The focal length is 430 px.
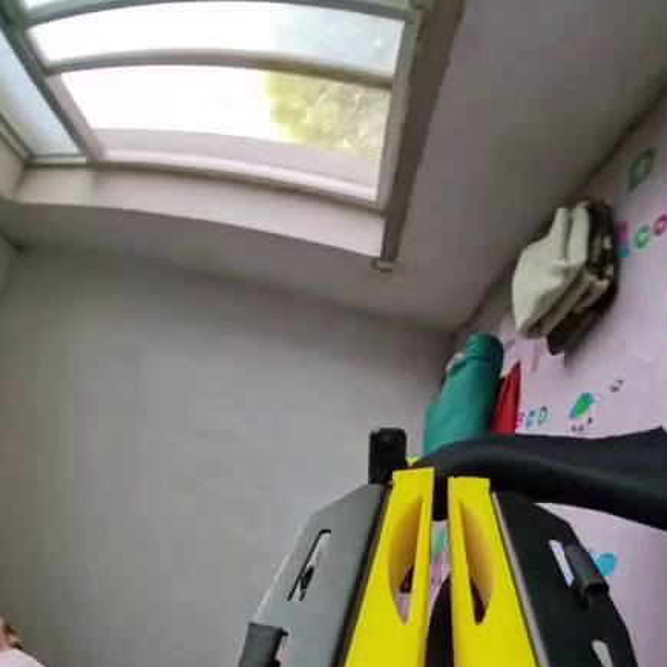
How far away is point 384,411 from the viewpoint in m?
2.357

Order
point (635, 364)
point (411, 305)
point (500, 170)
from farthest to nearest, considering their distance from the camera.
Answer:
point (411, 305) > point (500, 170) > point (635, 364)

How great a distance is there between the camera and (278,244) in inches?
82.59

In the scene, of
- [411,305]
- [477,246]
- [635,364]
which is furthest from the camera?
[411,305]

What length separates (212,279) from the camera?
2620mm

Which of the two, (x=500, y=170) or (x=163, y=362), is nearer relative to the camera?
(x=500, y=170)

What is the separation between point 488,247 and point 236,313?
59.12 inches

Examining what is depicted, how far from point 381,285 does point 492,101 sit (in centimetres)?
128.1

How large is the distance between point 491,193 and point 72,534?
2.757m

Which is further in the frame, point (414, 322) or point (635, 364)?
point (414, 322)

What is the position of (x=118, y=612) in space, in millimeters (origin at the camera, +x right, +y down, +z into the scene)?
(-1388, 1494, 2092)

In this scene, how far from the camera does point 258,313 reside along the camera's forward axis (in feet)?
8.426

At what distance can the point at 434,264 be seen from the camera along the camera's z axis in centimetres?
186.3

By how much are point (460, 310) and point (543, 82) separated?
4.579ft

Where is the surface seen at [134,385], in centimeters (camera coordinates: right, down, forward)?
(-117.2, 24.0, 245.6)

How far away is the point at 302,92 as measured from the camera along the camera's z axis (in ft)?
5.008

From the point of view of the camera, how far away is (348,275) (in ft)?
7.351

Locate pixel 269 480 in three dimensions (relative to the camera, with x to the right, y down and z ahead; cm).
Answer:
(-37.5, 77.6, 228.0)

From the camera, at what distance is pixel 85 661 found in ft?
6.574

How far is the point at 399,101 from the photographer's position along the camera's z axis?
1.348m

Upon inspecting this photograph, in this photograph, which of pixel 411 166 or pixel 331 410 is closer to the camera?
pixel 411 166

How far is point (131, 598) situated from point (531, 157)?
9.273 ft

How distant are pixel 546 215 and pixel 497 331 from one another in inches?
18.79
